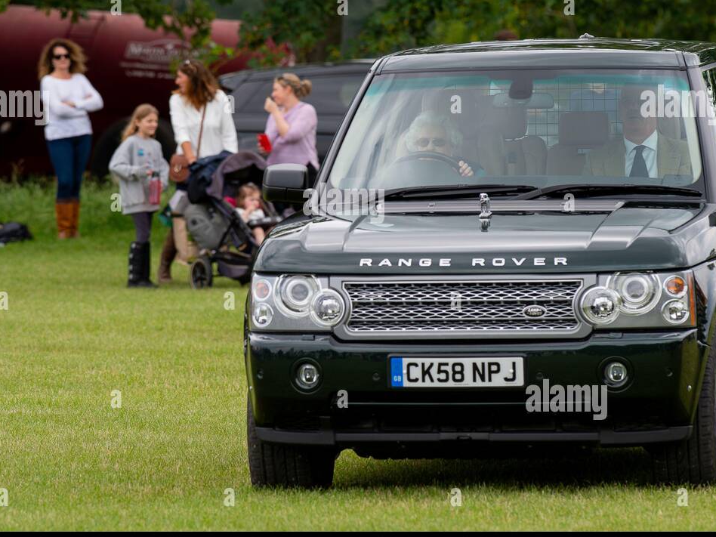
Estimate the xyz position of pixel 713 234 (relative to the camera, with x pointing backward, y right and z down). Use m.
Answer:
(-7.88, 1.42, -0.14)

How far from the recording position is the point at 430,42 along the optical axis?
27183 mm

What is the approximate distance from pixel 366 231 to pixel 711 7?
1472 inches

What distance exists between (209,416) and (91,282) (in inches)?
354

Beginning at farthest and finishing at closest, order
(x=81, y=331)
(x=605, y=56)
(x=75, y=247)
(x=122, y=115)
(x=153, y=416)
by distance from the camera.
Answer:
(x=122, y=115)
(x=75, y=247)
(x=81, y=331)
(x=153, y=416)
(x=605, y=56)

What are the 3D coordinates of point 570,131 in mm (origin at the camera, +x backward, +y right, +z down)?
(-8546, 923, -593)

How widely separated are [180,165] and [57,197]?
6175 mm

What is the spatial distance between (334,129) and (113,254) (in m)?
2.96

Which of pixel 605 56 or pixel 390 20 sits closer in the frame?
pixel 605 56

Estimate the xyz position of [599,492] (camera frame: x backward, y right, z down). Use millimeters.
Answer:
(-7850, 959, 889)

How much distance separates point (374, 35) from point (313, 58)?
1876 millimetres

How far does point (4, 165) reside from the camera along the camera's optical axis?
117 ft

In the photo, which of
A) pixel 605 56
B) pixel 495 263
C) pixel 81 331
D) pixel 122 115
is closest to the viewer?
pixel 495 263

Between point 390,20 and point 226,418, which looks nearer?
point 226,418

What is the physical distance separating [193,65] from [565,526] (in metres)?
11.8

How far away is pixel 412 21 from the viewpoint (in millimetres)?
26803

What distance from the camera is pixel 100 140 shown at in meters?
34.0

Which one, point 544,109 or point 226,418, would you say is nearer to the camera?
point 544,109

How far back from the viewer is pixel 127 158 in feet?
59.4

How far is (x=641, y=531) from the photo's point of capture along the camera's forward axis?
22.8 feet

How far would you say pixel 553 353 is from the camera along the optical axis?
733 centimetres

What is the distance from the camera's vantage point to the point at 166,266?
19.0 metres

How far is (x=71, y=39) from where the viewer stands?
35.2 metres
